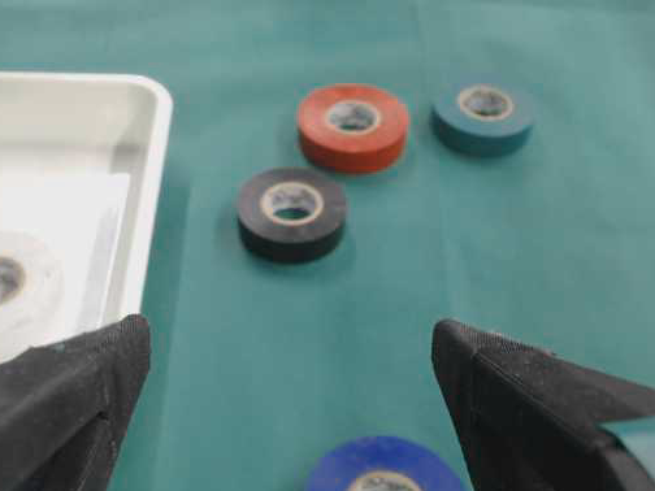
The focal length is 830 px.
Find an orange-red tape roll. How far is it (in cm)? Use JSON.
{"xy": [352, 124], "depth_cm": 56.6}
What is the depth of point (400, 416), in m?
0.423
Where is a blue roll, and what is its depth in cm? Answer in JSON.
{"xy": [364, 468], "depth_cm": 38.5}
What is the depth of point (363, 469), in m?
0.384
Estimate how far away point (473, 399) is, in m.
0.141
